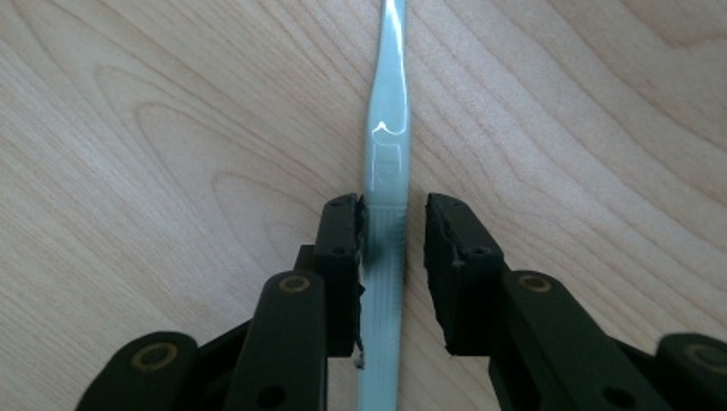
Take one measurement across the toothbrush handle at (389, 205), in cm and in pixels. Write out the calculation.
Real size ~ 1.2 cm
Edge pixels: (365, 204), (408, 206)
Apparent size = sqrt((408 - 365)**2 + (206 - 204)**2) = 43 px
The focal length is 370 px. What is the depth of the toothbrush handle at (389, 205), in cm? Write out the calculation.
Depth = focal length * real size / apparent size = 370 * 1.2 / 43 = 10.3 cm
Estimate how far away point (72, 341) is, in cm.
12.2
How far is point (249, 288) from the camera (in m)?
0.118
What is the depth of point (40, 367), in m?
0.125
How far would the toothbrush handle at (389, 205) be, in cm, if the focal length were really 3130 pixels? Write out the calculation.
Depth = focal length * real size / apparent size = 3130 * 1.2 / 43 = 87.3 cm
